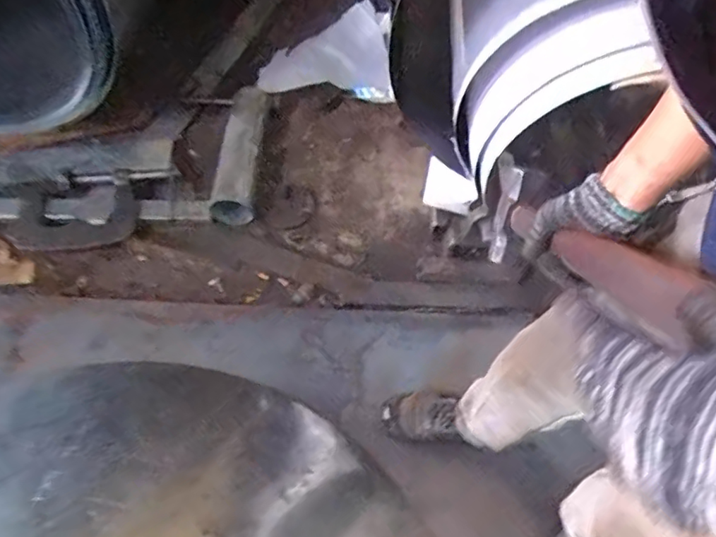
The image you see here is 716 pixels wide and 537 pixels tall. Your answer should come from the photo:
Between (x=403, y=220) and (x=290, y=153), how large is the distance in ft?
1.252

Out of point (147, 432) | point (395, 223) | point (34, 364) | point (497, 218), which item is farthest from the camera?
point (395, 223)

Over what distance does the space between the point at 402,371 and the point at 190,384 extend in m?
0.478

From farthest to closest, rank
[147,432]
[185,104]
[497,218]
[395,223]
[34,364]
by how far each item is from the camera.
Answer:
1. [185,104]
2. [395,223]
3. [34,364]
4. [147,432]
5. [497,218]

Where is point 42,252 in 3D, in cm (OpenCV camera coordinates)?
(-78.9, -4.0, 139.1)

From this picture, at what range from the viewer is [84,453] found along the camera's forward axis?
3.340 ft

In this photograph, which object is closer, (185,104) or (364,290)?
(364,290)

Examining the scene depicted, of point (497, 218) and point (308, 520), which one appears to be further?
point (308, 520)

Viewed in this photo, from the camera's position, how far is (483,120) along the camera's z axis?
1110mm

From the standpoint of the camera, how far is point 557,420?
84.3 cm

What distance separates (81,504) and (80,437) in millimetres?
143

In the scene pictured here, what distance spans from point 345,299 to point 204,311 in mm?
352

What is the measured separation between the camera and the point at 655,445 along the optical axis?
25.1 cm

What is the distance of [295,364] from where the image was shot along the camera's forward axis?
4.162 ft

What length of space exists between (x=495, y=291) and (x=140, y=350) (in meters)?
0.872

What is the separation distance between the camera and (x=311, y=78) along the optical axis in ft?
5.713

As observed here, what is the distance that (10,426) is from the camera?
112.4 centimetres

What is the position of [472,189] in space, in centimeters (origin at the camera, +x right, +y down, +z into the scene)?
(27.4, -18.8, 132.6)

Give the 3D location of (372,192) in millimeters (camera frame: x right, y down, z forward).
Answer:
(41, -216, 1584)

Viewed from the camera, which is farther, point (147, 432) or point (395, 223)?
point (395, 223)

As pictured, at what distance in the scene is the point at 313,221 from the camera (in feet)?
4.954

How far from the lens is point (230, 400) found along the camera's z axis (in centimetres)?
118.9

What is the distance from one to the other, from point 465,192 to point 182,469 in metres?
0.861
